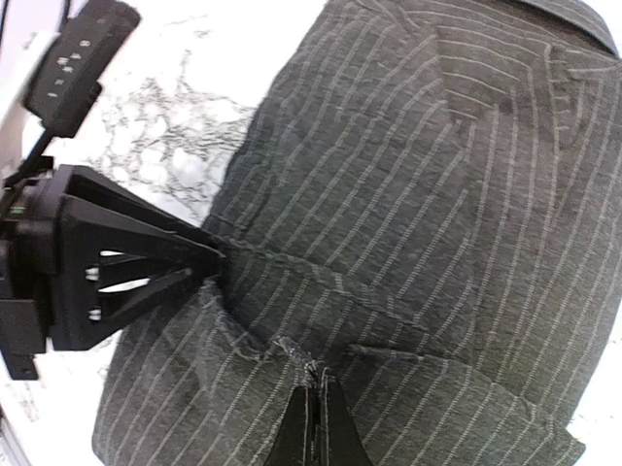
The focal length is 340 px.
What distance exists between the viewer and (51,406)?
0.225 meters

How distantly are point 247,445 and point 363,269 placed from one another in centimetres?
9.9

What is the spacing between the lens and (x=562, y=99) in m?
0.131

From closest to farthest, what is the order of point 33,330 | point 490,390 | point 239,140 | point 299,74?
point 33,330 → point 490,390 → point 299,74 → point 239,140

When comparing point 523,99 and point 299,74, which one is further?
point 299,74

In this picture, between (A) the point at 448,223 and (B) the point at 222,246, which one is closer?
(A) the point at 448,223

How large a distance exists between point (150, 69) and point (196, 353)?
0.269 metres

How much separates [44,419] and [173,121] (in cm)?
31.6

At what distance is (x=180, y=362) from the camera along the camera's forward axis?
0.161 metres

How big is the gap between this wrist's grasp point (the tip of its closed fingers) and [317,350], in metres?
0.046

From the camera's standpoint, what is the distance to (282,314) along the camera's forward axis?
15.1cm

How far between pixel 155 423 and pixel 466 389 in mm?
160

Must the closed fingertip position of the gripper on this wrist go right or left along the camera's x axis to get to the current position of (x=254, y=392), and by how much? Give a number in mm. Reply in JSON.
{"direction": "left", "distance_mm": 23}

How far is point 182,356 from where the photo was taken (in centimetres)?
16.2

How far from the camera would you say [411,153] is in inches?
5.78

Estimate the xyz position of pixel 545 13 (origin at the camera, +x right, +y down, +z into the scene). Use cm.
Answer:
(16.3, -14.6, 15.0)

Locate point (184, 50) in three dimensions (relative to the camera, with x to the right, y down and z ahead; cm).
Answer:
(-11.1, -16.7, 26.8)

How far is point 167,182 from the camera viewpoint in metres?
0.230

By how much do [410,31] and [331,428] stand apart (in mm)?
210

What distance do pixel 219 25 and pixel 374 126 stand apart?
0.204 m

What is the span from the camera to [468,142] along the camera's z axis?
0.493 ft

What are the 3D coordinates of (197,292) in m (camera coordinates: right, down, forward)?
(-0.055, 0.033, 0.168)

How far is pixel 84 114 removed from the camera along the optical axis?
96mm

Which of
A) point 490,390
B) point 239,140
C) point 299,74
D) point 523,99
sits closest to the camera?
point 490,390

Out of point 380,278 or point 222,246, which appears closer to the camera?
point 380,278

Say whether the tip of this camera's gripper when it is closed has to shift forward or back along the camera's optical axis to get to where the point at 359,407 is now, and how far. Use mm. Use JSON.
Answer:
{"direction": "forward", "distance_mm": 33}

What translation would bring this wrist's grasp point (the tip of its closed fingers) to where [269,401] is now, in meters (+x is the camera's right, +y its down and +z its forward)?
(-0.016, 0.023, 0.040)
